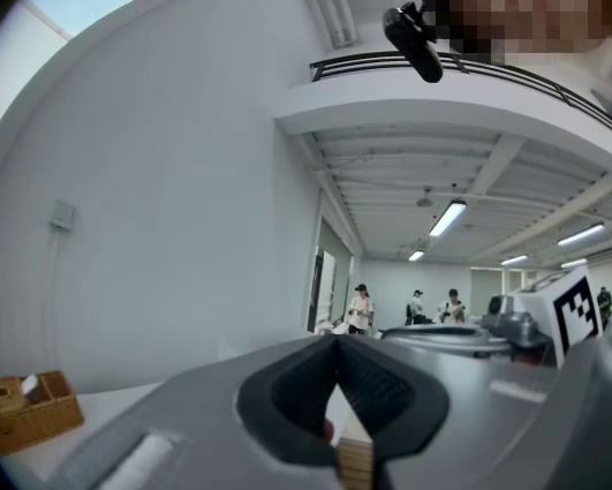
(1) Identify the one closer to the camera: the surface at 444,280 or the surface at 209,189.
Solution: The surface at 209,189, it seems.
(2) Quick one: depth of the surface at 380,228? Round it.
Solution: Roughly 395 cm.
(3) Estimate depth: the surface at 478,245. Round it.
Solution: Maybe 339 cm.
(4) Quick check: how far is the surface at 293,302 from the surface at 478,245? Round it.
Solution: Around 508 cm.
